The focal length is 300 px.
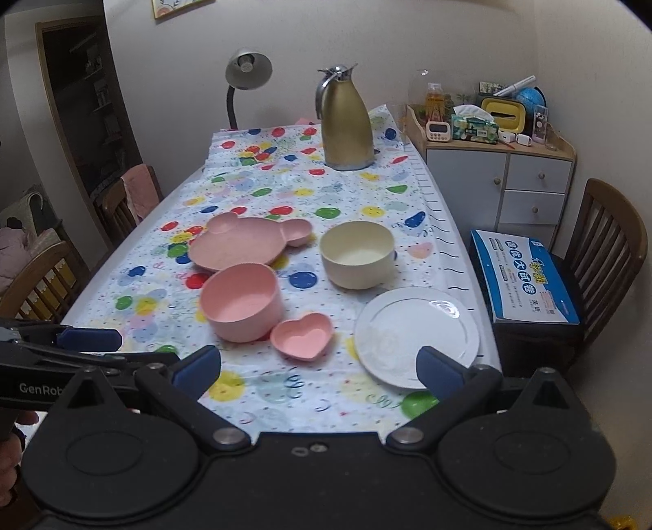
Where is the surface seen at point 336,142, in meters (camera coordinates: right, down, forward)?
(0.044, -0.351, 0.739)

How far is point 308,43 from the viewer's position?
896mm

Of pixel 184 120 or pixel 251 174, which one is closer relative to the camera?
pixel 251 174

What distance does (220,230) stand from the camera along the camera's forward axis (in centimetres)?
58.4

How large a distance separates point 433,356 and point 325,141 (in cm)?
76.1

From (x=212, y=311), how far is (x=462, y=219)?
893 mm

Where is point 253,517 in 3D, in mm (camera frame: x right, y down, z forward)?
(-10, 37, 36)

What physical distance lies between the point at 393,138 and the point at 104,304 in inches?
35.36

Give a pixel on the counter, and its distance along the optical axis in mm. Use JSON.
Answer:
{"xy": [285, 391], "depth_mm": 326}

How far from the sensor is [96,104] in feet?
7.590

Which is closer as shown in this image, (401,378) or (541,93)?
(401,378)

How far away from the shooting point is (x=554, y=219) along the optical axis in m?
0.887

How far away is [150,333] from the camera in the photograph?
417mm

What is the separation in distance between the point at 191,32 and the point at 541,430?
4.724ft

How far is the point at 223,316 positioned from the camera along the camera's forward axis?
41.6 centimetres

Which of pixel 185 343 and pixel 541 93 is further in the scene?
pixel 541 93

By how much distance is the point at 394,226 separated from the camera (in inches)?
21.21

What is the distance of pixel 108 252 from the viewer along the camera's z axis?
207.3cm
